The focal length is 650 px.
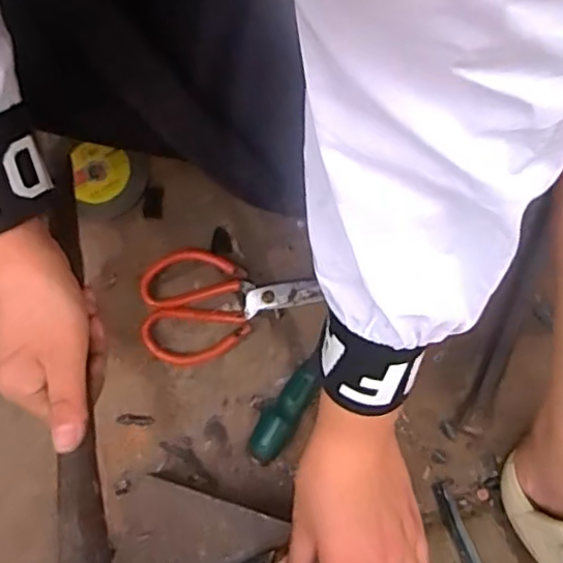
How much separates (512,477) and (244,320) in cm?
26.4

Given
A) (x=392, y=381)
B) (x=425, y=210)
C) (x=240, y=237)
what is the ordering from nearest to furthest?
(x=425, y=210), (x=392, y=381), (x=240, y=237)

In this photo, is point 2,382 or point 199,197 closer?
point 2,382

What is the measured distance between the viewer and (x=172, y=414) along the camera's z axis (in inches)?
22.98

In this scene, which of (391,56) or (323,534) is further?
(323,534)

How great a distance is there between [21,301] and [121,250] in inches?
9.66

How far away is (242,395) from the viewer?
583 millimetres

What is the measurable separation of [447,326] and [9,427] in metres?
0.44

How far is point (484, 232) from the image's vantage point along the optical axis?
28.5 centimetres

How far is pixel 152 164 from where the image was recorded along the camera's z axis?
655 millimetres

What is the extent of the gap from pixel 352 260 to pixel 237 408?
295mm

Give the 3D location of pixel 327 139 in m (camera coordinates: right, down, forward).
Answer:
(0.020, -0.062, 0.279)

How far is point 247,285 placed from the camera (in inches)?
23.93

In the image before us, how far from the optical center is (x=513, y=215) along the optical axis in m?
0.27

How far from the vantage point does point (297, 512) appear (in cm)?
41.5

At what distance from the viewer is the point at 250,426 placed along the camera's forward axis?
57.3 cm

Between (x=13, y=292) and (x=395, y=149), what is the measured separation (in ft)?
0.80

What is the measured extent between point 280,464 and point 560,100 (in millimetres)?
415

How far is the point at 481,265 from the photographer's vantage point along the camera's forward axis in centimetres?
30.4

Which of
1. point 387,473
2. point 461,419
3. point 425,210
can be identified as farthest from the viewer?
point 461,419

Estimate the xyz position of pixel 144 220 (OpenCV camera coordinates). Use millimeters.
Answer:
(-134, -59, 636)

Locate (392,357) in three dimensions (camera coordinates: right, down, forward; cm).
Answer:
(6.1, 4.1, 35.1)

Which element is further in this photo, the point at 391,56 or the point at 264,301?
the point at 264,301
